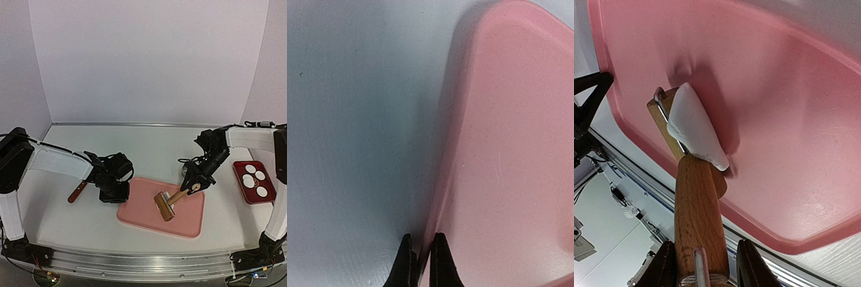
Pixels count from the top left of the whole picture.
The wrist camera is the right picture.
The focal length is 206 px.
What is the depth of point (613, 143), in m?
0.43
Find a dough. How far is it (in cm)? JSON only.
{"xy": [695, 128], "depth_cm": 13.7}
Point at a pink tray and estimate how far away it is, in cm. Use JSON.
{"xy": [812, 120], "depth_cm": 10.7}
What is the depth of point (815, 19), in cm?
7.3
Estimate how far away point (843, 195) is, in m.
0.12
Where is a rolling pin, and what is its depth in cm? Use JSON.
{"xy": [699, 209], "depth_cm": 10.0}
